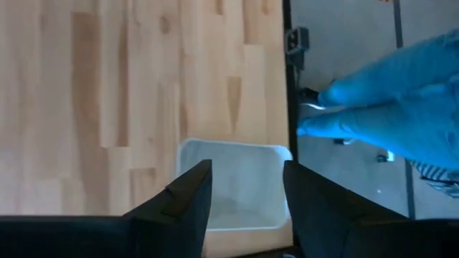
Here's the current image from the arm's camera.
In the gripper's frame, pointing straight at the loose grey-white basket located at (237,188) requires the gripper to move down.
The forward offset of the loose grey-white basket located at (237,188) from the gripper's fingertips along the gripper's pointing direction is 0.30m.
